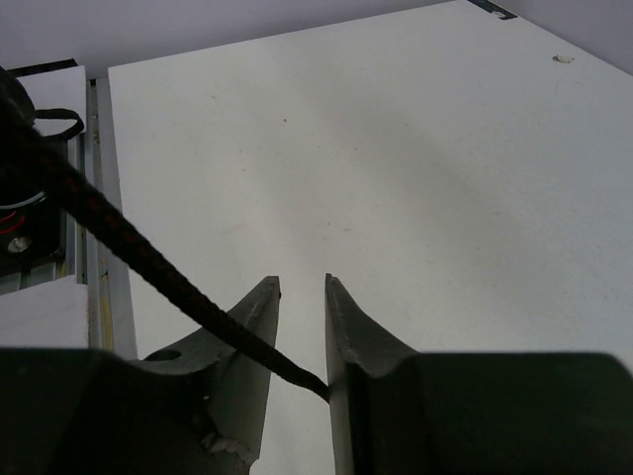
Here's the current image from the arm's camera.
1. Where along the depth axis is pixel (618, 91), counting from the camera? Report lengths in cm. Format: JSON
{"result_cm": 52.1}
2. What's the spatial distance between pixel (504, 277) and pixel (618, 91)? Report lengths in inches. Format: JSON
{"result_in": 15.3}
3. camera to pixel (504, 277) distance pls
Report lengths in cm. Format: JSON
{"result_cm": 33.6}
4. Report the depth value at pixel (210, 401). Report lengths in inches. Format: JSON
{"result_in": 2.4}
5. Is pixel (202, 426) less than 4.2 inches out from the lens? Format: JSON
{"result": true}
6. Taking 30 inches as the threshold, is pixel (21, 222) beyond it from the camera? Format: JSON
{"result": false}
